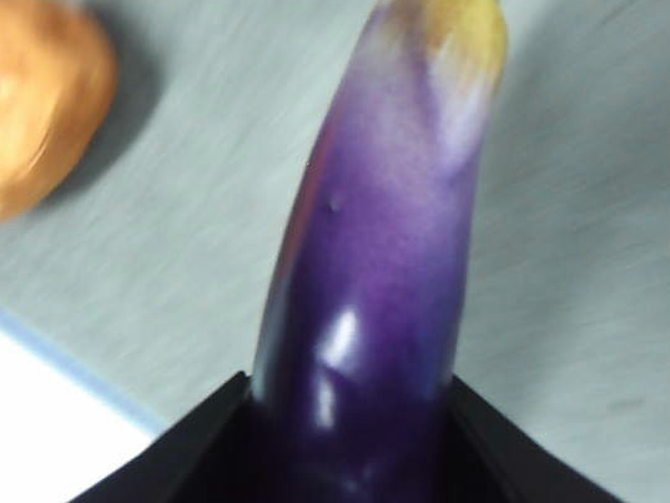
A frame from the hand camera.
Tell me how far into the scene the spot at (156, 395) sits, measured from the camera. 25.0 cm.
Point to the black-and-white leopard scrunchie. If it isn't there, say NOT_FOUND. NOT_FOUND
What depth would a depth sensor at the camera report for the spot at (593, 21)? About 23.3 cm from the camera.
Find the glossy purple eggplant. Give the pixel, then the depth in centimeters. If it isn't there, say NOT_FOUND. (389, 266), 8.4 cm
